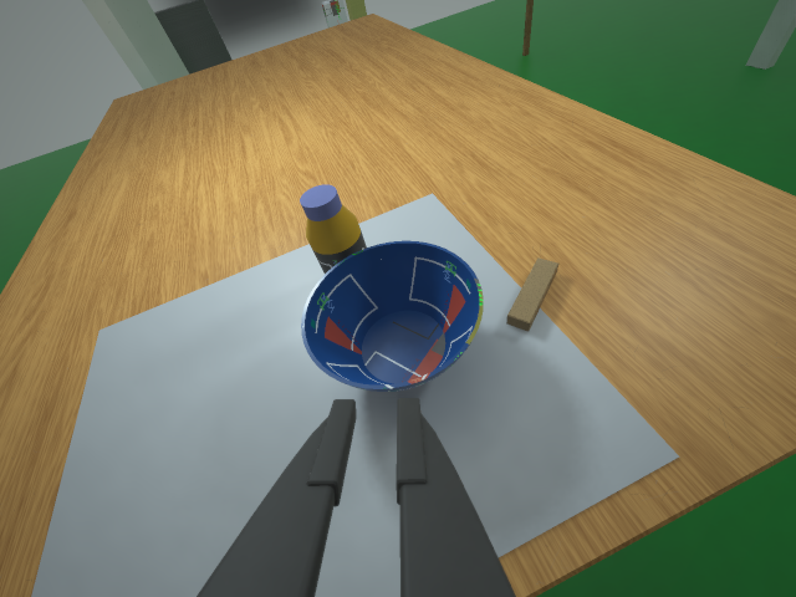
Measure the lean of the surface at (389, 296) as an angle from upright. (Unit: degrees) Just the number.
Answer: 30
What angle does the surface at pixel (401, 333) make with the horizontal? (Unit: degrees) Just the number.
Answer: 0
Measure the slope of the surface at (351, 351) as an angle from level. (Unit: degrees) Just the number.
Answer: 60
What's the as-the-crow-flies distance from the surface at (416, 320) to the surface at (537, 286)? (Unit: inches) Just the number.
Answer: 4.1
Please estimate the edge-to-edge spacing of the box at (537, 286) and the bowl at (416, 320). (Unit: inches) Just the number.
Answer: 1.6
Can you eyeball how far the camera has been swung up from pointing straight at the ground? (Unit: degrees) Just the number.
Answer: 41
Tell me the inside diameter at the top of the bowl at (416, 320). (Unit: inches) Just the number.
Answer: 4.8
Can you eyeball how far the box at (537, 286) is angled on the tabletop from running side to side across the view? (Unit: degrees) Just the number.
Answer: 57
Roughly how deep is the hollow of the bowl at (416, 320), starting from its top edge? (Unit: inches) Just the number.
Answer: 2.2
